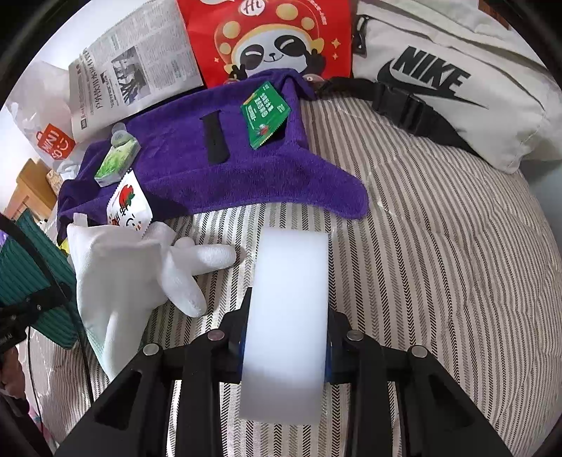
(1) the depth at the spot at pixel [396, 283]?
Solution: Roughly 12.3 cm.
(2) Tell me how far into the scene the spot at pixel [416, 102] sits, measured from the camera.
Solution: Roughly 17.0 cm.
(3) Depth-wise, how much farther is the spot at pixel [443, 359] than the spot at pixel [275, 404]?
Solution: Roughly 2.9 cm.
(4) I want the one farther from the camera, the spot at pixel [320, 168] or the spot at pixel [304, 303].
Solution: The spot at pixel [320, 168].
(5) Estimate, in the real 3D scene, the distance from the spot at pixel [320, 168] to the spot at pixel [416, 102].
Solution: Roughly 16.3 cm.
